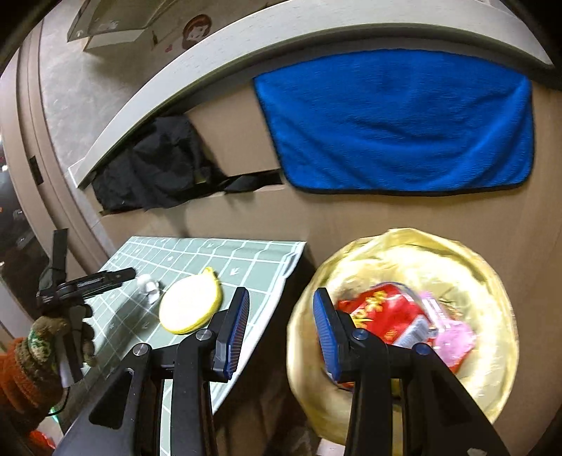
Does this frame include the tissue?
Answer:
Yep.
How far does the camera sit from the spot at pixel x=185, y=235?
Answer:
48 cm.
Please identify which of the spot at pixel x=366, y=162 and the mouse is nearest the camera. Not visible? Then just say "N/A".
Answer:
N/A
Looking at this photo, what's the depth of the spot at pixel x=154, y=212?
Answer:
48 cm.
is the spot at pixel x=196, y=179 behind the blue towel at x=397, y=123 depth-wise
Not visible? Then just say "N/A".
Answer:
Yep.
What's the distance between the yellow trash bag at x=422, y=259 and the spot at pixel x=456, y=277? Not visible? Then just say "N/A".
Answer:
5 cm.
